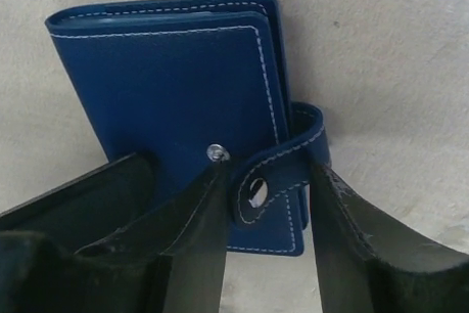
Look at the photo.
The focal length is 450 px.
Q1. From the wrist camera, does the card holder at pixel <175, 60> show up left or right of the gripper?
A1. left

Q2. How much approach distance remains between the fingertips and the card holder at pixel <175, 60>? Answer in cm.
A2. 2.0

